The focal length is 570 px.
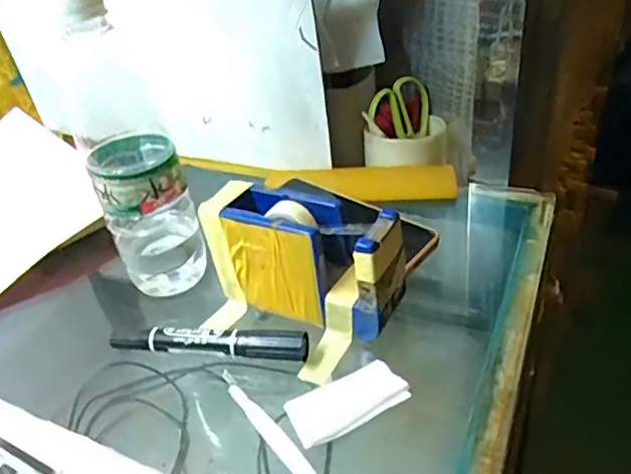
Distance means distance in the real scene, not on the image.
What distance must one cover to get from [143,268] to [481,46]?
33.1cm

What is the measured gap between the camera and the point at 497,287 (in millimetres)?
603

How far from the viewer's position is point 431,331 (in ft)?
2.032

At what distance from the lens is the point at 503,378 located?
1.156 feet

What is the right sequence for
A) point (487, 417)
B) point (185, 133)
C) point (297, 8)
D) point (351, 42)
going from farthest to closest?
point (185, 133)
point (351, 42)
point (297, 8)
point (487, 417)

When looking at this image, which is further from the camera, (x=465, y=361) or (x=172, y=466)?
(x=465, y=361)

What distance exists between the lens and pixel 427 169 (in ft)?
1.830

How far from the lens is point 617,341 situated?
1.540 m

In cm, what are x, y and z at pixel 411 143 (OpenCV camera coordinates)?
(9.5, -9.3, 56.3)

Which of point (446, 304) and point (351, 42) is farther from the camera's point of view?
point (446, 304)

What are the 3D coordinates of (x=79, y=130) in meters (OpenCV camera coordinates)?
(-0.285, -0.130, 0.688)

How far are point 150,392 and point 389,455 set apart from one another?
24.3 cm

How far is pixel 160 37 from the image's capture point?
22.88 inches

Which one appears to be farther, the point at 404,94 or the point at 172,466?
the point at 404,94

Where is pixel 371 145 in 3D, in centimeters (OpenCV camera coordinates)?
(5.7, -9.5, 58.4)

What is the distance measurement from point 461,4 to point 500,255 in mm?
244

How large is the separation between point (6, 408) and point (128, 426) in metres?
0.193

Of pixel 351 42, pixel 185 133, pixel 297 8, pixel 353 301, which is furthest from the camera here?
pixel 185 133

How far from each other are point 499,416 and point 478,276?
0.958ft

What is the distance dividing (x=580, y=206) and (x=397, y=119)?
0.773 metres

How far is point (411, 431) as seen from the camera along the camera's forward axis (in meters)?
0.530

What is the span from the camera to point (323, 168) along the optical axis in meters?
0.589

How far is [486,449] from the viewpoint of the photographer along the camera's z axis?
0.314 m
